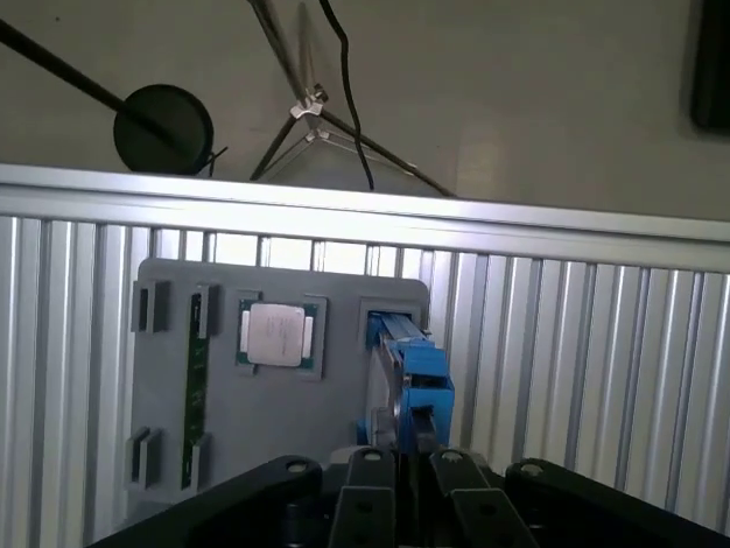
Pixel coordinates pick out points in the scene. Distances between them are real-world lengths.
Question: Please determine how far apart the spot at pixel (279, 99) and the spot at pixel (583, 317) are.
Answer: About 97.9 centimeters.

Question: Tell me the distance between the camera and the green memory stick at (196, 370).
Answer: About 30.8 centimeters.

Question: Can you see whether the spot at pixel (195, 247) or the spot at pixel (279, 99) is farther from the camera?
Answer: The spot at pixel (279, 99).

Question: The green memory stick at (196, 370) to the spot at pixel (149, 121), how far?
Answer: About 90.2 centimeters.

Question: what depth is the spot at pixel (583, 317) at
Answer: About 34.4 centimeters.

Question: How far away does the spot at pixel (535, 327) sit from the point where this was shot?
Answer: About 34.0 centimeters.

